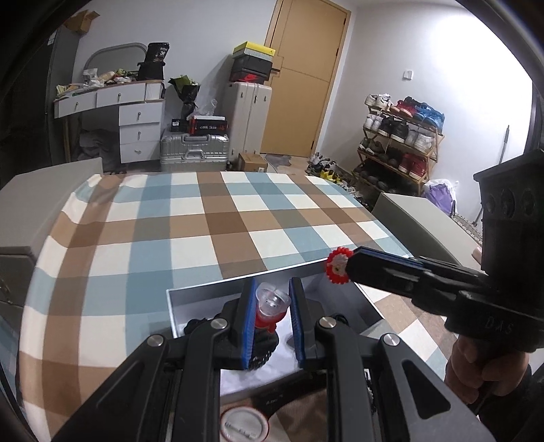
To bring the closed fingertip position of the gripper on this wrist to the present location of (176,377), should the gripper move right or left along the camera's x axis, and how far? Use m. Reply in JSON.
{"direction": "left", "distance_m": 0.036}

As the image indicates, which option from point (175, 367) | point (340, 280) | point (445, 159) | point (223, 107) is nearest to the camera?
point (175, 367)

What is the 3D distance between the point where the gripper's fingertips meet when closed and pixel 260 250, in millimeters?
186

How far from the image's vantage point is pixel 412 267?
0.096 metres

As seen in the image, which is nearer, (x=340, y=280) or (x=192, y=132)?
(x=340, y=280)

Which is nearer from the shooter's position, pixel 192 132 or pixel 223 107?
pixel 192 132

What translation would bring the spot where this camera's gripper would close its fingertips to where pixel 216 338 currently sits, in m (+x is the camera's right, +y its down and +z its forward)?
(-0.021, 0.005, -0.061)

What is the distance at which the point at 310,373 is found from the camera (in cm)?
16.9

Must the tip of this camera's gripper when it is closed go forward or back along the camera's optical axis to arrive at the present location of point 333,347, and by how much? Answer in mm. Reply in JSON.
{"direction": "back", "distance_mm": 67}

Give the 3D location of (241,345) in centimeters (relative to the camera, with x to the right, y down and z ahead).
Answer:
(-1.2, 4.2, 6.9)

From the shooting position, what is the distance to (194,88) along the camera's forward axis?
1326 mm

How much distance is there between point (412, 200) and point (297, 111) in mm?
1936

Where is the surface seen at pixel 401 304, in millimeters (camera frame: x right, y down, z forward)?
(205, 115, 275)

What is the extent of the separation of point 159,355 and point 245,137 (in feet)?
5.527

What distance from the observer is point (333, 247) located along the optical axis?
14.15 inches

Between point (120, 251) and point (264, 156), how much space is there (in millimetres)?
2128

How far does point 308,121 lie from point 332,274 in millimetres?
2470

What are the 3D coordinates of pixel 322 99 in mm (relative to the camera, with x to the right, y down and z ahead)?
(578, -1555, 2039)

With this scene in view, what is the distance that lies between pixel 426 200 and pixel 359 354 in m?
0.855

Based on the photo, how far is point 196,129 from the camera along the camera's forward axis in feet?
3.879

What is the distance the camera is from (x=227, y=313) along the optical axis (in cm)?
8.7

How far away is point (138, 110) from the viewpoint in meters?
1.074

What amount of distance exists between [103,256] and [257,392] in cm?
26.7

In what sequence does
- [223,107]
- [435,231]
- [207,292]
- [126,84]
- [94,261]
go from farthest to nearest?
[223,107] > [126,84] > [435,231] > [94,261] > [207,292]

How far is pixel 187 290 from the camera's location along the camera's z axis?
6.44 inches

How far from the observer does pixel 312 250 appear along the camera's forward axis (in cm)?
34.2

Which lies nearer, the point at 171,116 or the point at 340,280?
the point at 340,280
